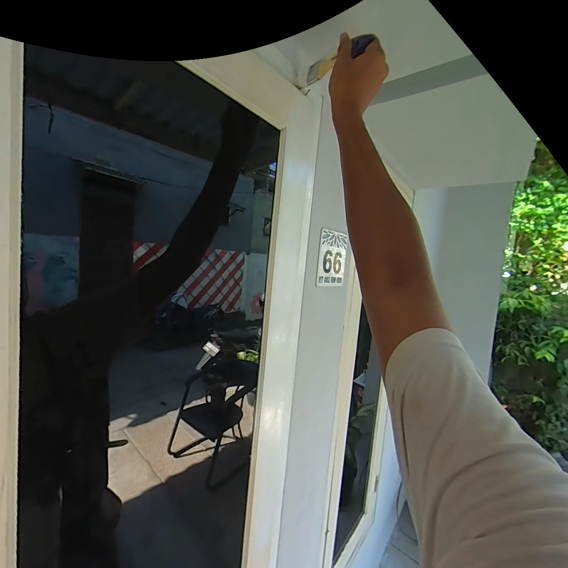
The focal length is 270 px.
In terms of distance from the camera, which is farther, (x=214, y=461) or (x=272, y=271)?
(x=214, y=461)

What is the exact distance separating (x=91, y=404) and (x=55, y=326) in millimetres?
204

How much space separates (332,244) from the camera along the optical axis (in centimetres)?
72.5

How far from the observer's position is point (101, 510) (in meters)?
0.696

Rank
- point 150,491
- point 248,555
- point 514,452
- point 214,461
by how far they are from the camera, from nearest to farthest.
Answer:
point 514,452 < point 248,555 < point 150,491 < point 214,461

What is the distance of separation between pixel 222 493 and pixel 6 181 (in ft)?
8.153

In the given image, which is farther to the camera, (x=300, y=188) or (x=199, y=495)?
(x=199, y=495)

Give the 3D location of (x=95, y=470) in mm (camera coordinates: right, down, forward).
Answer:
(-471, 468, 683)

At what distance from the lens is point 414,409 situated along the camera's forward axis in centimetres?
22.6

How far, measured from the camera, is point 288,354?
0.629 metres

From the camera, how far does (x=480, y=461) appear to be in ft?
0.594

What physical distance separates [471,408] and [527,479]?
47mm

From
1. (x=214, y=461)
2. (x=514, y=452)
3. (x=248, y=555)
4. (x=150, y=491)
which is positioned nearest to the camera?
(x=514, y=452)

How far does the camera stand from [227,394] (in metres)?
2.440

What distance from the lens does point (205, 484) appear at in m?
2.085

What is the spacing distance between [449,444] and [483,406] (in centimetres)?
4.1

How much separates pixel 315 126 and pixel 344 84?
0.189 meters

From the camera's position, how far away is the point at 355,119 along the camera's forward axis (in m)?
0.397

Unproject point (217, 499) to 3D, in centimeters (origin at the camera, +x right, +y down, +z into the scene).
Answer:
(-49.3, 160.8, 203.4)

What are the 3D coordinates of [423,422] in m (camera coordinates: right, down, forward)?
(0.111, 0.111, 0.218)

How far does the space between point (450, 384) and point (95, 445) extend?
835 millimetres

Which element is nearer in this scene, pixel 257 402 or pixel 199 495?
pixel 257 402

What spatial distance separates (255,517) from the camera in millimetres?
594
